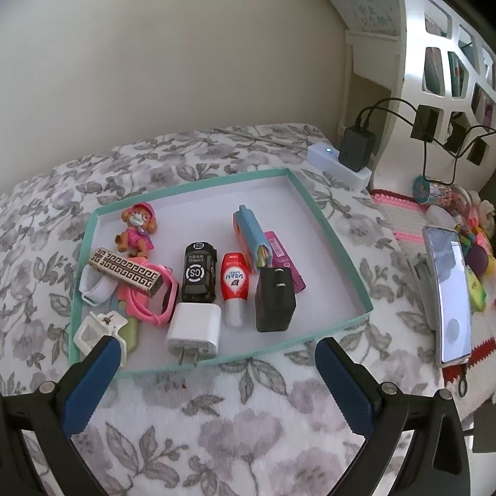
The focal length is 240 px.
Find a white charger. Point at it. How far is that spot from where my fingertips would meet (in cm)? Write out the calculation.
Where the fingertips would meet: pixel (218, 333), depth ≈ 12.9 cm
White charger: pixel (193, 333), depth ≈ 18.0 cm
Forward = object depth − fingertip depth = 18.0 − 12.9 = 5.1 cm
Right of the fingertips ≈ -1.9 cm
Down from the fingertips ≈ 1.4 cm
Total distance = √(forward² + right² + down²) = √(5.1² + (-1.9)² + 1.4²) = 5.6 cm
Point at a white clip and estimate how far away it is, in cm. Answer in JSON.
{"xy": [102, 324], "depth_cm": 18.3}
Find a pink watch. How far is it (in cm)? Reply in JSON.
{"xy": [140, 312], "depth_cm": 20.1}
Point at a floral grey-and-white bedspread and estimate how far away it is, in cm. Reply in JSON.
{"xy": [253, 426], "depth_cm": 16.5}
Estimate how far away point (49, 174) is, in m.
0.488
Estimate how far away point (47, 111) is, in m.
0.397
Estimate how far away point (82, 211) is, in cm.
35.5
